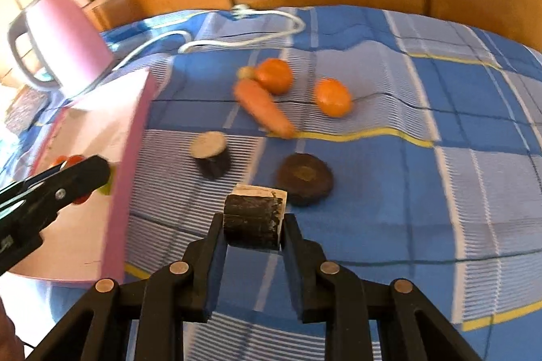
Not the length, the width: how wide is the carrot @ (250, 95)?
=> Approx. 2.4 centimetres.
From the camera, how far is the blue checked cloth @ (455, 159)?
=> Approx. 16.2 centimetres.
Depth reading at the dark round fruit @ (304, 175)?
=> Approx. 17.1 centimetres.
